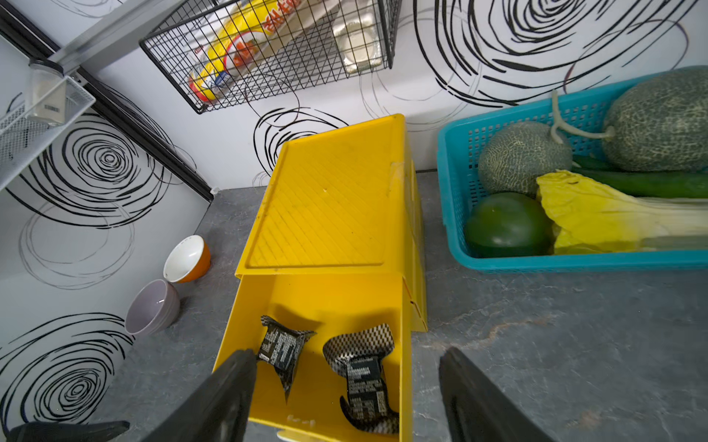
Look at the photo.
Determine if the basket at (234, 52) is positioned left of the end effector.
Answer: Yes.
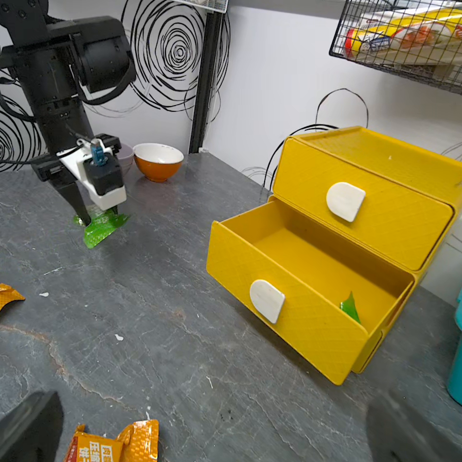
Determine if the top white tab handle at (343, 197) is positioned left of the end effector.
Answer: No.
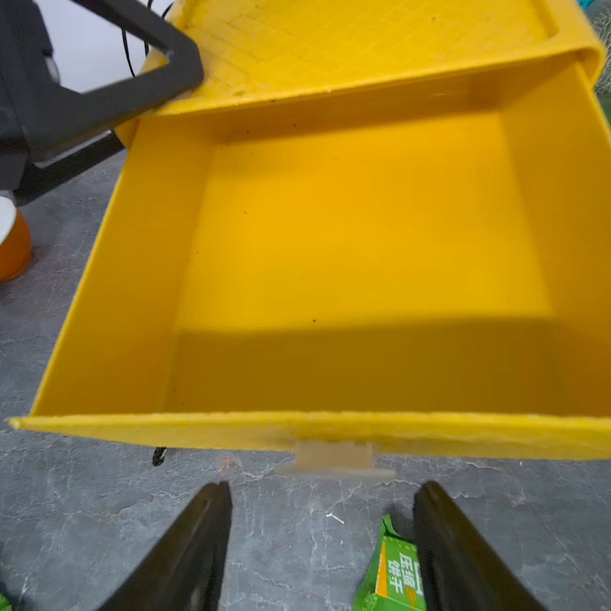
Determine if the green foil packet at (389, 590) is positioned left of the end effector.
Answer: No.
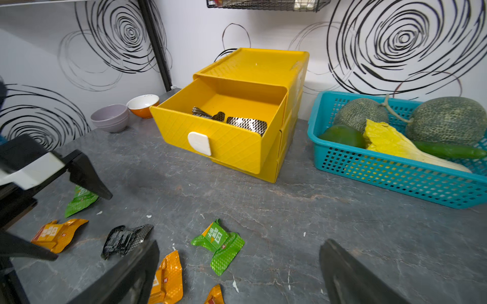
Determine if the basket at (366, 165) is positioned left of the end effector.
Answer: No.
